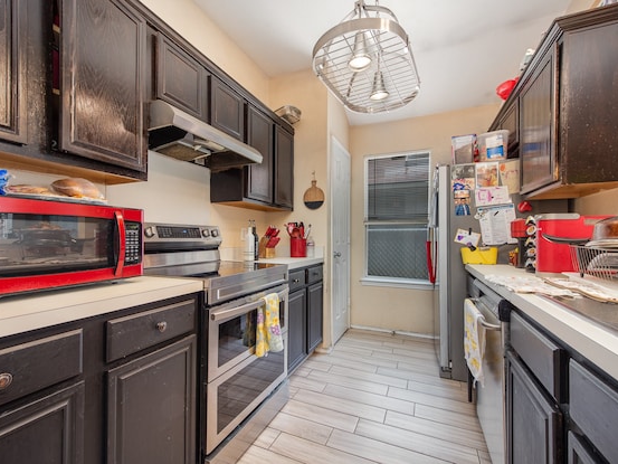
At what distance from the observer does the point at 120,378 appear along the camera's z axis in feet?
3.11

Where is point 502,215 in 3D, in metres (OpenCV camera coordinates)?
(1.41, -0.12, 2.25)

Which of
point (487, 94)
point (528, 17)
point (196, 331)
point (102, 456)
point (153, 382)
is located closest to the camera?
point (102, 456)

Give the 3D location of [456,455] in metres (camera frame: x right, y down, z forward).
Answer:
(0.77, 1.18, 1.60)

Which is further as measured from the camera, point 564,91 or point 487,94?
point 487,94

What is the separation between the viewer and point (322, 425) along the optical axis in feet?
5.95

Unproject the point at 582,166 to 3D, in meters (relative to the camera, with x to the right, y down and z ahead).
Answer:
(1.35, -0.33, 1.54)

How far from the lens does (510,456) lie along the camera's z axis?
122 centimetres

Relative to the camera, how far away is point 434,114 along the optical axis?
348 cm

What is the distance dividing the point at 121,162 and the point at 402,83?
1.67 meters

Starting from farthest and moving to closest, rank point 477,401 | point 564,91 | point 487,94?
point 487,94
point 477,401
point 564,91

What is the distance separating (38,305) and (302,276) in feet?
6.07

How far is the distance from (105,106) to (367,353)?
2.84 m

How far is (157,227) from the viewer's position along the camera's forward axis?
65.0 inches

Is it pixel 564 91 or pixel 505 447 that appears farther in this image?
pixel 564 91

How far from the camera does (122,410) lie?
3.14 ft

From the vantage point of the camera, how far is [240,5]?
219 centimetres

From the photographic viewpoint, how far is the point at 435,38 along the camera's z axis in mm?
2514

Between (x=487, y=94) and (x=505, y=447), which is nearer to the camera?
(x=505, y=447)

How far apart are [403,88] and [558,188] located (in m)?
1.03

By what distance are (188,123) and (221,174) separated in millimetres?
888

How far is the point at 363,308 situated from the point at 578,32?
299 centimetres

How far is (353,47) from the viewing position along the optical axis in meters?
1.53
